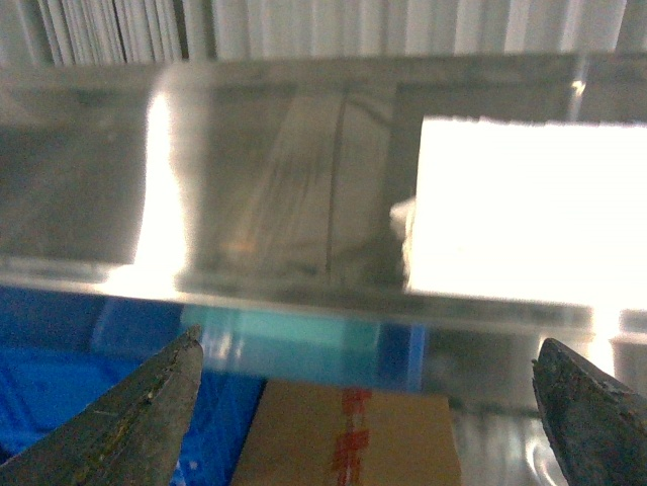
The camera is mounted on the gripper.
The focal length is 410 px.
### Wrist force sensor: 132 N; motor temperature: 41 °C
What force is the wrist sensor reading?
The wrist force sensor is reading 132 N.

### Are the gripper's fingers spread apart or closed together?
The gripper's fingers are spread apart.

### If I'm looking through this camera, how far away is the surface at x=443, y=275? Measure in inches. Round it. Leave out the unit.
9

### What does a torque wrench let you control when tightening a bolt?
How much torque is applied

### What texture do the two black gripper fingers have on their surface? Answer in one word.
Ridged

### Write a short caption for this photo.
A gripper's two black fingers reach toward a shiny metal surface, with a blue crate and a brown cardboard box below.

